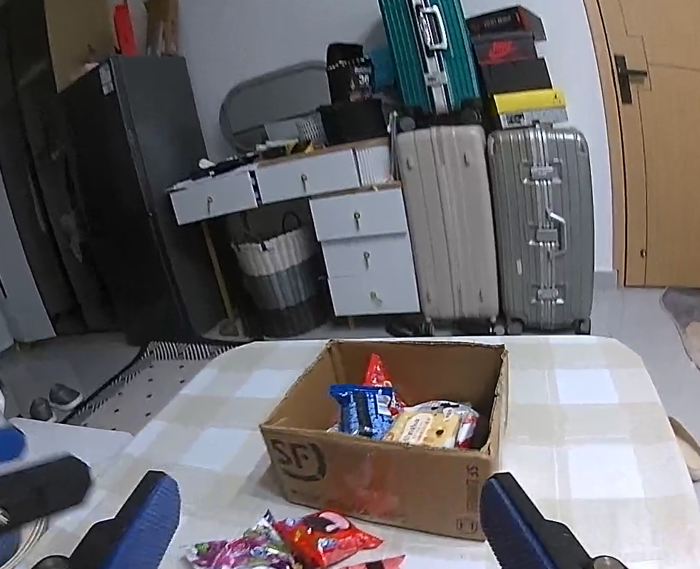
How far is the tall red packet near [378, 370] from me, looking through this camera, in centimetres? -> 44.1 centimetres from the camera.
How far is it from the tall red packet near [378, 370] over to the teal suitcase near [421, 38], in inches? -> Best guess: 51.6 inches.
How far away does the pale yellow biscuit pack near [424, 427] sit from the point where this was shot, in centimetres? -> About 34.4 centimetres.
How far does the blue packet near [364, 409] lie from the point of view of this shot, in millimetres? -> 375 millimetres.
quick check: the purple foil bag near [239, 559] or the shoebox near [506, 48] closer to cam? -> The purple foil bag is closest.
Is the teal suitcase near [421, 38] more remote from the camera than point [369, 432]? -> yes
